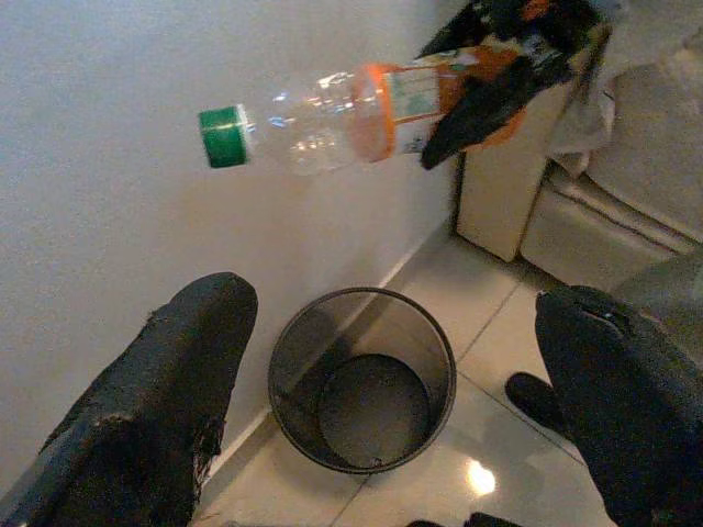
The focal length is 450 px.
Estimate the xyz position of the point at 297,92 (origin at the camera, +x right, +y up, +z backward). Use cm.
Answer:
(-3.1, 9.3, -24.6)

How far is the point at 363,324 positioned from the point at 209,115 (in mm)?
626

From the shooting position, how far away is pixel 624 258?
78.3cm

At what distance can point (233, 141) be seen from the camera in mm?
238

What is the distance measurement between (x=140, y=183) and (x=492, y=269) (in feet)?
2.302

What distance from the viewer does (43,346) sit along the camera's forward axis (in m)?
0.360

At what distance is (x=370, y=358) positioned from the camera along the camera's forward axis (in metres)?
0.839

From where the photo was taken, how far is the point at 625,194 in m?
0.676

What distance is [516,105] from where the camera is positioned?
0.807 ft

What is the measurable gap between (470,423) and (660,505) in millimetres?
783

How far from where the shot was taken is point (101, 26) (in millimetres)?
273

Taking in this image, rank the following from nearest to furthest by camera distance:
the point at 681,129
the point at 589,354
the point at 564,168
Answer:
the point at 589,354
the point at 681,129
the point at 564,168

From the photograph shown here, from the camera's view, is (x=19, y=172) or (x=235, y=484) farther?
(x=235, y=484)

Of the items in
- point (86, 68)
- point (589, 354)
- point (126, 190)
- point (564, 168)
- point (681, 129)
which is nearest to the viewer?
point (589, 354)

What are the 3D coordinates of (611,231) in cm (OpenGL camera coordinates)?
(43.1, 5.5, -75.2)

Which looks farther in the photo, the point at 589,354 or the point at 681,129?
the point at 681,129

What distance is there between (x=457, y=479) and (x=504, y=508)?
0.276 feet

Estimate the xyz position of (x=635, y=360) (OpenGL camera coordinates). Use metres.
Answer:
(0.044, -0.015, -0.070)

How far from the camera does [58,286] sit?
1.126 feet

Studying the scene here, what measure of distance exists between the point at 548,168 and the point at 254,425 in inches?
25.06

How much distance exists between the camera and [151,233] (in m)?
0.382

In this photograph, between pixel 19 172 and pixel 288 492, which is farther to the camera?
pixel 288 492

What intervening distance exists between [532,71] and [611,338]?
198 mm
